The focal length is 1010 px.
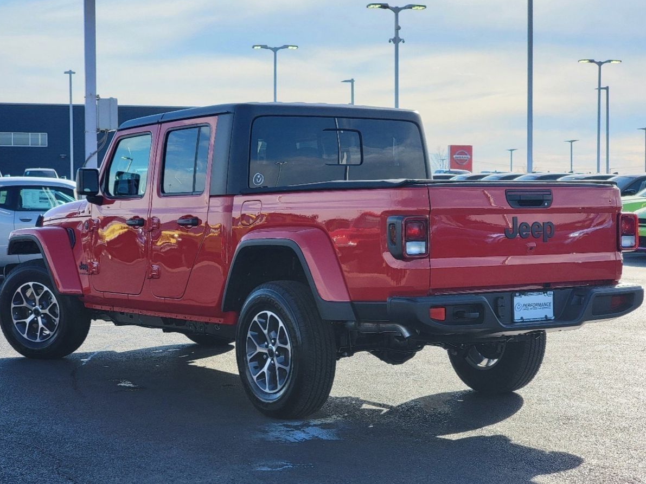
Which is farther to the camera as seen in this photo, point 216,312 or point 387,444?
point 216,312

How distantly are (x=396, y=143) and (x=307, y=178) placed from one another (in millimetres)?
894

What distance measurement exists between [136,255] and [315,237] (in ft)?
7.00

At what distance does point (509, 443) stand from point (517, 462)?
420 mm

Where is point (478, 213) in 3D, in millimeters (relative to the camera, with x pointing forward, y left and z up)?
(5702, -878, 159)

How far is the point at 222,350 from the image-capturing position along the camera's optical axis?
926 centimetres

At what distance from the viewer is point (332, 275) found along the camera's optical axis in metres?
5.82

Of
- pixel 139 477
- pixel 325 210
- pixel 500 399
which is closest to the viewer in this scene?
pixel 139 477

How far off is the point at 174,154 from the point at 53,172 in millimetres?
43571

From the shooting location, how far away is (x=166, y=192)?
7336 millimetres

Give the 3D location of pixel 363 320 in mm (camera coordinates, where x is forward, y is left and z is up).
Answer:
(5756, -232, -445)

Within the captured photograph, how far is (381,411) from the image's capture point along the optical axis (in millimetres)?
6514

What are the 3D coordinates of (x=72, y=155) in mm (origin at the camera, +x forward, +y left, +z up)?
(66630, 16551, 5732)

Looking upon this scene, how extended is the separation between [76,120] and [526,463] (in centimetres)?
7237

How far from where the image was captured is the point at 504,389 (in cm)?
704

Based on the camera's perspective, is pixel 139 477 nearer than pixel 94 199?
Yes

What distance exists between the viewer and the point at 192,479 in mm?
4918

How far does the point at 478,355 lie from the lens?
7.21m

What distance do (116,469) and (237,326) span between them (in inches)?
63.1

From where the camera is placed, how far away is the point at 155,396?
708 cm

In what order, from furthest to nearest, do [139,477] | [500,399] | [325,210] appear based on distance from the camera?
1. [500,399]
2. [325,210]
3. [139,477]

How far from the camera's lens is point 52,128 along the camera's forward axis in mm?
72755

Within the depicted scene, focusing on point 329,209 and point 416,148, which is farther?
point 416,148
